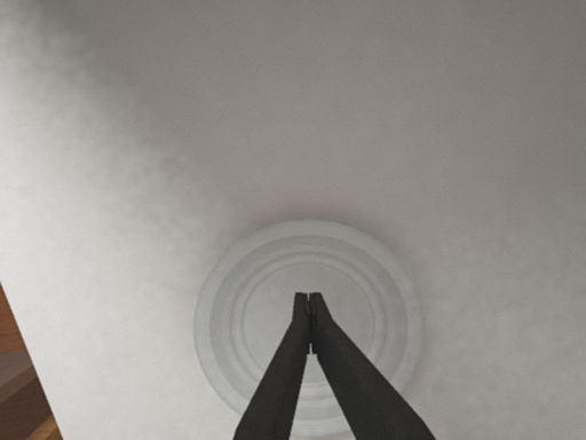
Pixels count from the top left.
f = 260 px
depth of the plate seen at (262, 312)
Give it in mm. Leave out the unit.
273

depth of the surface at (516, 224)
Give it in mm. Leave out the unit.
260

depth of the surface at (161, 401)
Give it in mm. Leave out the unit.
294

